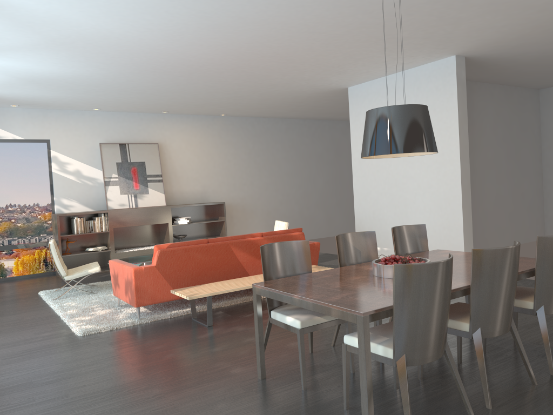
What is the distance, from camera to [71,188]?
933 centimetres

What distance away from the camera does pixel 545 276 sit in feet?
11.2

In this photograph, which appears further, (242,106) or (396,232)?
(242,106)

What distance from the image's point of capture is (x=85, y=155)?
31.1 feet

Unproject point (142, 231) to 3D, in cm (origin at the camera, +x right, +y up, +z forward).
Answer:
(-264, -56, 943)

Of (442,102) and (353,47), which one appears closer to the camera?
(353,47)

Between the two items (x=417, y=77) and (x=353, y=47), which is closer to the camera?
(x=353, y=47)

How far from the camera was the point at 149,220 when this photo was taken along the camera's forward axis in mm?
9493

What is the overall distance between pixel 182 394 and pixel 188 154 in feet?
25.6

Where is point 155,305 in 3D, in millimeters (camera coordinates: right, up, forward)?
(-1503, -1267, 5937)

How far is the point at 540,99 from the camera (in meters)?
10.0

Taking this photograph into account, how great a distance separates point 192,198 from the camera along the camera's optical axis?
35.2 ft

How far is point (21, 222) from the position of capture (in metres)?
8.92

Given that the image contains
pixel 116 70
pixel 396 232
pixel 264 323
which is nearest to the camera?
pixel 396 232

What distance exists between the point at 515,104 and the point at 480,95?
3.86ft

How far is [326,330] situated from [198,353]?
1.26m

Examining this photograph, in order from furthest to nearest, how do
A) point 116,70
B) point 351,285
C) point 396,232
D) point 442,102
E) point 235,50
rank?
point 442,102, point 116,70, point 235,50, point 396,232, point 351,285

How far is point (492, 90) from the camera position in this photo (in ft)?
29.9

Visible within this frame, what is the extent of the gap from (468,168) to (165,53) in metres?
4.50

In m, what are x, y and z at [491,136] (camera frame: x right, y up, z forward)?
(4.07, 1.27, 9.07)

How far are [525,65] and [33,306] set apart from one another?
8229mm

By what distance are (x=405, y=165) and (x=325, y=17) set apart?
11.2ft

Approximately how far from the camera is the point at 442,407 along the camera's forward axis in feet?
9.72
